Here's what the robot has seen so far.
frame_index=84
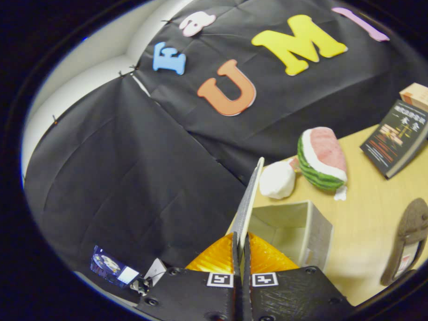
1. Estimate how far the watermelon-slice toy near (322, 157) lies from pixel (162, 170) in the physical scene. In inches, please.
35.0 inches
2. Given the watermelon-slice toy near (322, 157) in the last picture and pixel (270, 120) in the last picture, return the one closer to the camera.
The watermelon-slice toy near (322, 157) in the last picture
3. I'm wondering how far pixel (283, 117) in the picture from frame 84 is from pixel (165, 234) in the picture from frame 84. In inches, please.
41.8 inches
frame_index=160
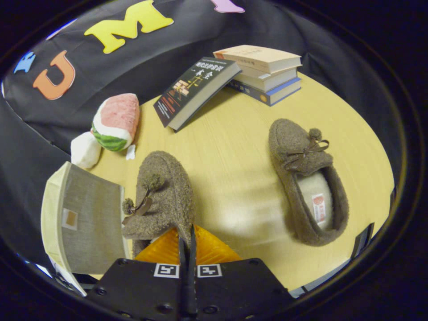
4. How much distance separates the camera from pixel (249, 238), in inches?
7.2 inches
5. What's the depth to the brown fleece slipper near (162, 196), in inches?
5.3 inches
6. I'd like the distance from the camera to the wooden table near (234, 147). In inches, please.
11.5 inches
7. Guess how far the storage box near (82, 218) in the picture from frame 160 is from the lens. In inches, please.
6.1 inches
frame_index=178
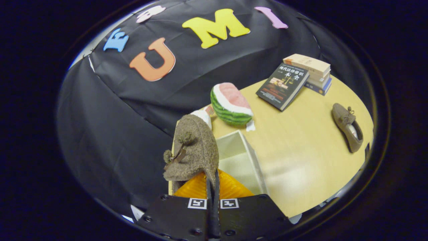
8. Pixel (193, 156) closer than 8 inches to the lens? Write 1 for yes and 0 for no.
1
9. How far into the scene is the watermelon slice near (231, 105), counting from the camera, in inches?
16.3 inches
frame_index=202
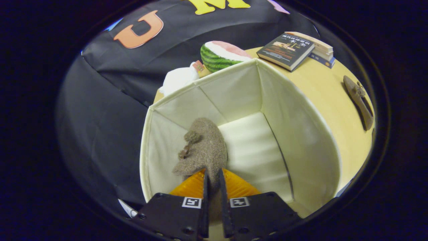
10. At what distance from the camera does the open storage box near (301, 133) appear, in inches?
3.4 inches
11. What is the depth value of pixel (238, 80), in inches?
5.9 inches
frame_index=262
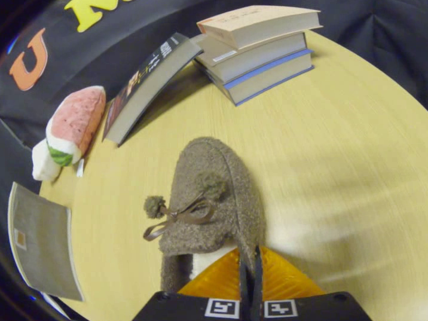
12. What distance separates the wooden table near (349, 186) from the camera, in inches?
6.1 inches
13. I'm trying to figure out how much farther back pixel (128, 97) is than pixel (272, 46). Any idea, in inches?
3.8 inches
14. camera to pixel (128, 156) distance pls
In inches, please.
13.7 inches
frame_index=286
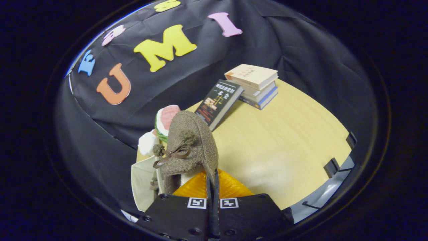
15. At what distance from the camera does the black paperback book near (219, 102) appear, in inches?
19.6 inches
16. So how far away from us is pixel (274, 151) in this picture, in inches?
12.9 inches
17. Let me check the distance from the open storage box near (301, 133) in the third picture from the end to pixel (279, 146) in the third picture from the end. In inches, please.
4.7 inches
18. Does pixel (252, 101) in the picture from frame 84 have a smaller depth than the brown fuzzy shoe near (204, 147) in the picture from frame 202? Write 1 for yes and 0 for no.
0
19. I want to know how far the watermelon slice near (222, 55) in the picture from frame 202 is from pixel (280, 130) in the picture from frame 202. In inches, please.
10.5 inches
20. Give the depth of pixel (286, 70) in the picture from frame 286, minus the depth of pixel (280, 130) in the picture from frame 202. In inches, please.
22.6 inches
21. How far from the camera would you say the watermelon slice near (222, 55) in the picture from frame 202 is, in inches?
9.8 inches
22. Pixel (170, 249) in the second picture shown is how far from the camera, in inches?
3.3 inches
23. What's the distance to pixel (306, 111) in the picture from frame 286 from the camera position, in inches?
14.1 inches
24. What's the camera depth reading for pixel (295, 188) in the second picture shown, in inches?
6.7 inches
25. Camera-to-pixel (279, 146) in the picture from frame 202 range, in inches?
7.5 inches
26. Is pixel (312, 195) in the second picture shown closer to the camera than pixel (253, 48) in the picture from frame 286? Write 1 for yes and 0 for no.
1
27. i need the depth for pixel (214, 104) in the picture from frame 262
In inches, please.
12.8 inches
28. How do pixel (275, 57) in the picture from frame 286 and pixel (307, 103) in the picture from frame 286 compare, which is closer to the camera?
Pixel (307, 103) in the picture from frame 286
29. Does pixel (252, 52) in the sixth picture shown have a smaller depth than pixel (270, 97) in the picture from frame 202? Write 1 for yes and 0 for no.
0
